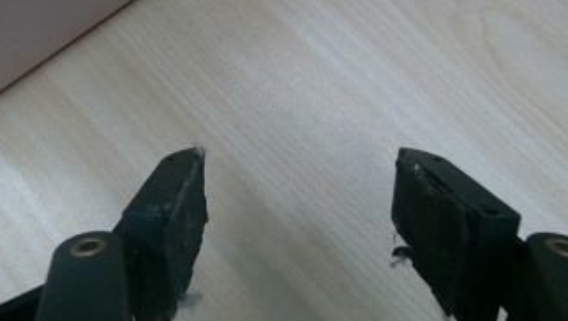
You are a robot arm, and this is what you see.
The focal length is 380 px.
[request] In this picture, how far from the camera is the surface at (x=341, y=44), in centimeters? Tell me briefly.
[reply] The camera sees the surface at (x=341, y=44) at a depth of 15.2 centimeters.
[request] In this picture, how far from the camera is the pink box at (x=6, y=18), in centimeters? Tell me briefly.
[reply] The camera sees the pink box at (x=6, y=18) at a depth of 10.9 centimeters.
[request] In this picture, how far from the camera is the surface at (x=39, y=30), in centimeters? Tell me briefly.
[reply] The camera sees the surface at (x=39, y=30) at a depth of 12.1 centimeters.
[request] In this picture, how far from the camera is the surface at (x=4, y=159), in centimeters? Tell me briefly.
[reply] The camera sees the surface at (x=4, y=159) at a depth of 12.5 centimeters.
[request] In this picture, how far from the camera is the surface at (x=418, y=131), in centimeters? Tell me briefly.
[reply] The camera sees the surface at (x=418, y=131) at a depth of 14.6 centimeters.
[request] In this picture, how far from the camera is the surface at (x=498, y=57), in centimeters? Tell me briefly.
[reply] The camera sees the surface at (x=498, y=57) at a depth of 15.9 centimeters.
